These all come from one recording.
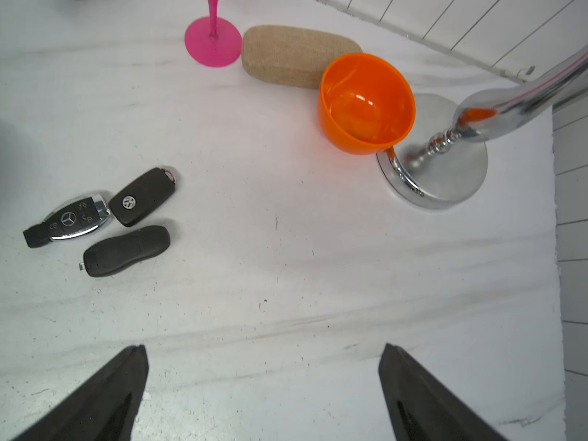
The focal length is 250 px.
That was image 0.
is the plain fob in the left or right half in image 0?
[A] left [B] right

A

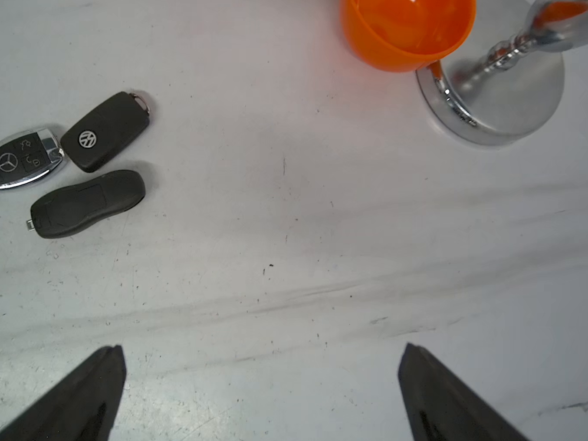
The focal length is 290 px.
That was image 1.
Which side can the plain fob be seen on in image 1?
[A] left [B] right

A

